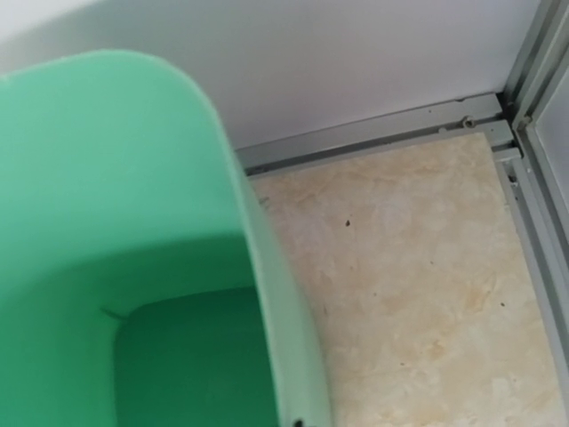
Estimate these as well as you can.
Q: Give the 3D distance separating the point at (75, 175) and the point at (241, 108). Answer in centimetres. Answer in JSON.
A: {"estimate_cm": 19.8}
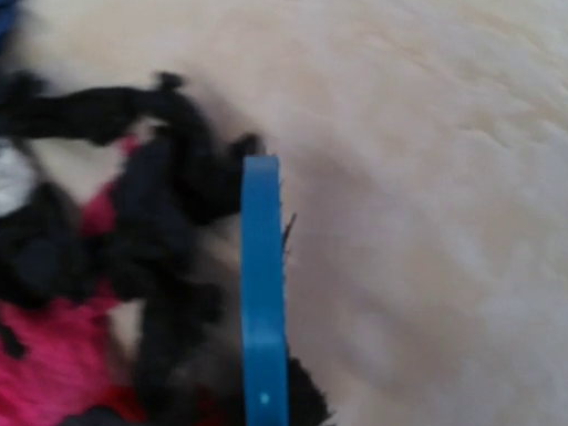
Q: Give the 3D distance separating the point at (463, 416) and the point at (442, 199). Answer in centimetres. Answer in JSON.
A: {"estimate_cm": 8.7}
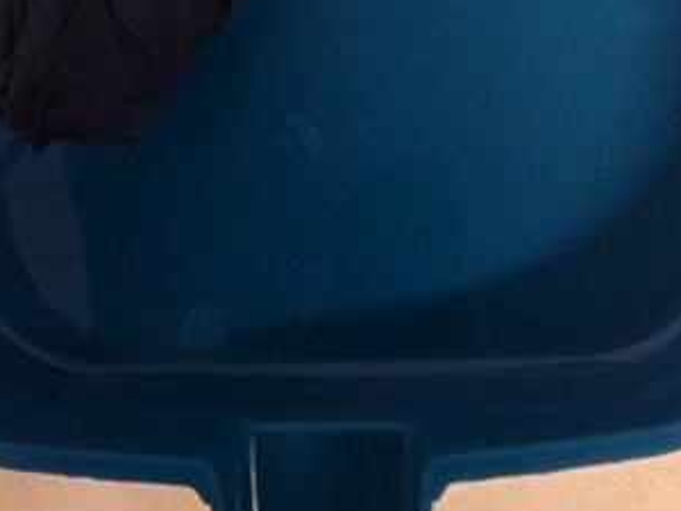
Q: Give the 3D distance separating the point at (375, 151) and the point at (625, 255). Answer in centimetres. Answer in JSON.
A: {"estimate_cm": 3.2}
